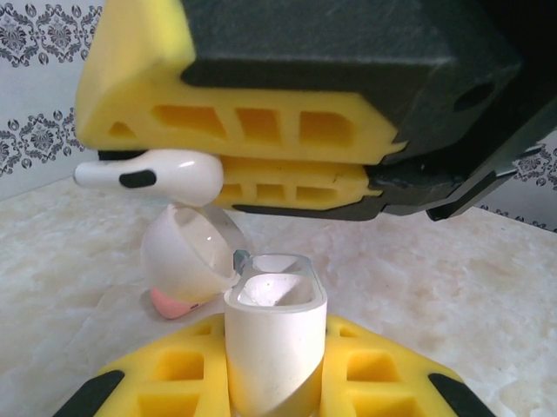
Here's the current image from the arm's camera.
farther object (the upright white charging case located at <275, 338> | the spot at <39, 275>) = spot at <39, 275>
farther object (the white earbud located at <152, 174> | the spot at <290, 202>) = spot at <290, 202>
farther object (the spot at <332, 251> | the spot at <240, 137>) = spot at <332, 251>
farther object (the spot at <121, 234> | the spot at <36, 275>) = spot at <121, 234>
